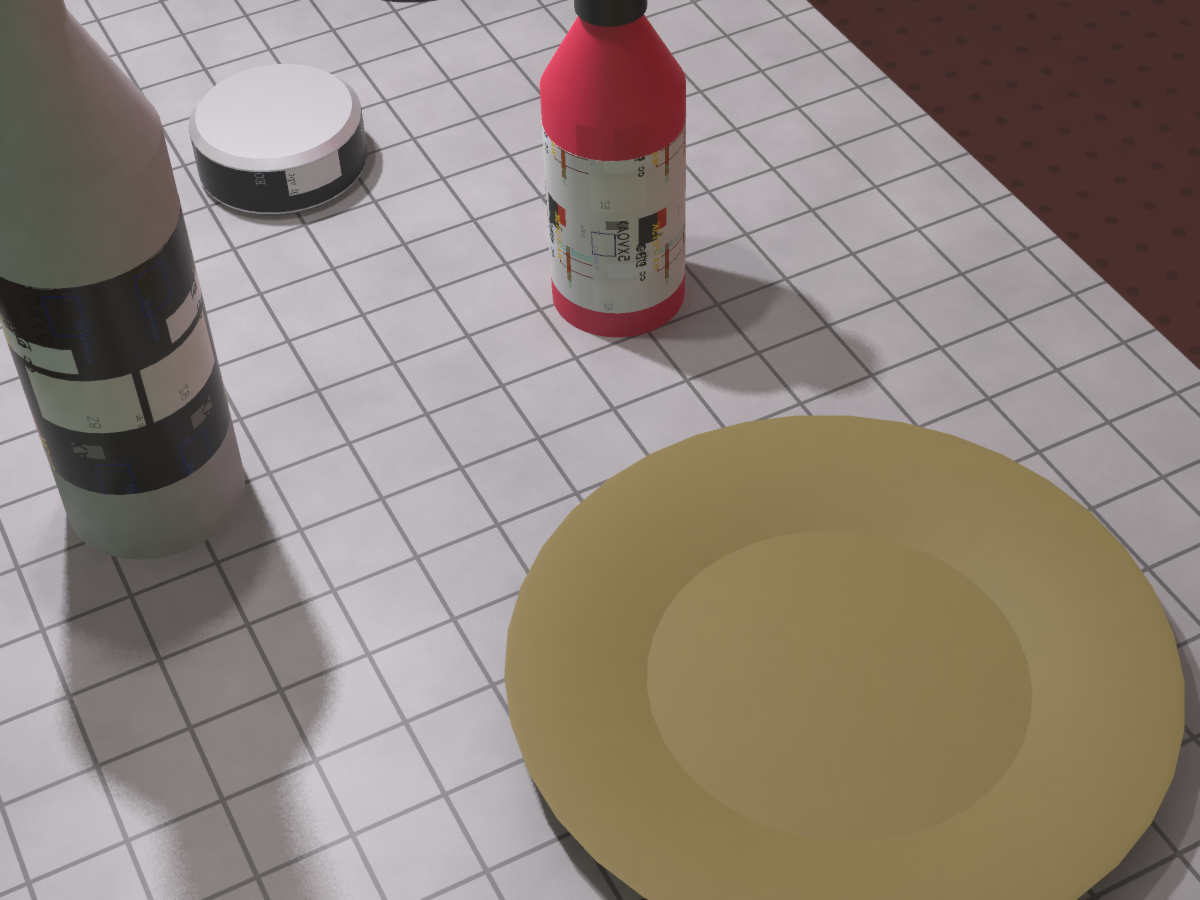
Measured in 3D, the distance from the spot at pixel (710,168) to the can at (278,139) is 0.213 m.
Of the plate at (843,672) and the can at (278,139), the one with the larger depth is the can.
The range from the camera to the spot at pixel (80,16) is 1.070 m.
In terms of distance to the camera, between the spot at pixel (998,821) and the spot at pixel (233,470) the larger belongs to the spot at pixel (233,470).
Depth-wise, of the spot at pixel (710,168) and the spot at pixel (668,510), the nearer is the spot at pixel (668,510).
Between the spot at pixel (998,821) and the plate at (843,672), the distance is 0.086 m.
